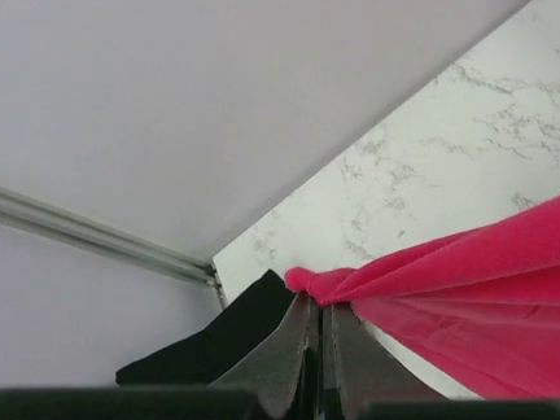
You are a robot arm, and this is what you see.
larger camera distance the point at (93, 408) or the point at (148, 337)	The point at (148, 337)
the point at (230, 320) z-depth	65cm
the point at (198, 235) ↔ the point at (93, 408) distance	79cm
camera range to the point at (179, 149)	67cm
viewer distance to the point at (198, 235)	81cm
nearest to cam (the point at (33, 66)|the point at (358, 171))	The point at (33, 66)
